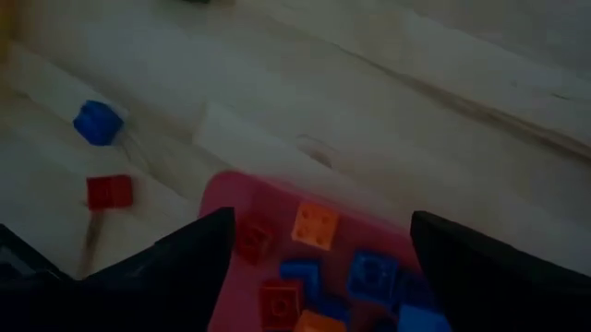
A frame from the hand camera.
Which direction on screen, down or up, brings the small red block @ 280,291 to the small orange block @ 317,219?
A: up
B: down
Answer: A
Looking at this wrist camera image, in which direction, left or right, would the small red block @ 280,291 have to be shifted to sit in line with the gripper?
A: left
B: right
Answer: B
